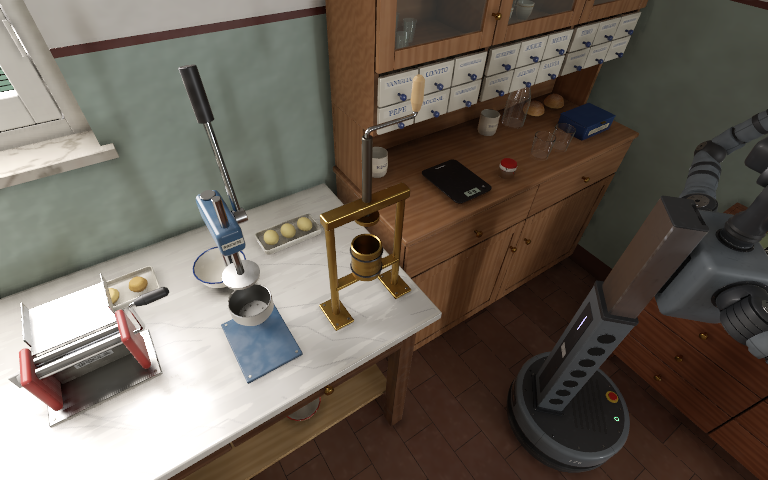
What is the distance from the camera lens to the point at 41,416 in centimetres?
93.6

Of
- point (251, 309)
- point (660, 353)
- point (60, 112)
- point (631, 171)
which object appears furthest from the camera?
point (631, 171)

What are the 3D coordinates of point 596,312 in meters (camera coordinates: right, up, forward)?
(0.634, -0.216, 1.217)

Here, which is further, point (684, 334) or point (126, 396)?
point (684, 334)

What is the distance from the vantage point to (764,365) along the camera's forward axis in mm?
1376

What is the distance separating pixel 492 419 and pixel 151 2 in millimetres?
1888

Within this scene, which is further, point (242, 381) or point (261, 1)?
point (261, 1)

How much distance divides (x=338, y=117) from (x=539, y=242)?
3.816ft

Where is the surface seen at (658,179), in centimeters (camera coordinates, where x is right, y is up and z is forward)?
(126.9, 28.0, 188.5)

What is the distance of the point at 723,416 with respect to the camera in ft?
5.140

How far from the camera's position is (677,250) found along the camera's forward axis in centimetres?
96.7

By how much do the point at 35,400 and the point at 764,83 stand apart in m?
2.422

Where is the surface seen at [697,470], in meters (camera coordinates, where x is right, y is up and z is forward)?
(1.292, -0.950, 1.680)

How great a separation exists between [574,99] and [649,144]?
396 millimetres

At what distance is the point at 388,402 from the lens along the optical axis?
5.397 feet

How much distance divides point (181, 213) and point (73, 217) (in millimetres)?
281

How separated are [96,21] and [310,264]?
79.4cm

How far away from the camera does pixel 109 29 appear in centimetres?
93.5

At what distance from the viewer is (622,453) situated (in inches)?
67.55

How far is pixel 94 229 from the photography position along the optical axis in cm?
119.6

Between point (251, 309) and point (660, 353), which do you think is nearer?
point (251, 309)

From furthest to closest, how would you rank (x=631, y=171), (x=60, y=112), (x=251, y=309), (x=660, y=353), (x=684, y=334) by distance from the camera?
(x=631, y=171) > (x=660, y=353) > (x=684, y=334) > (x=60, y=112) > (x=251, y=309)

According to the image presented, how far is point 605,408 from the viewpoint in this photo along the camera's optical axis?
1.625 meters
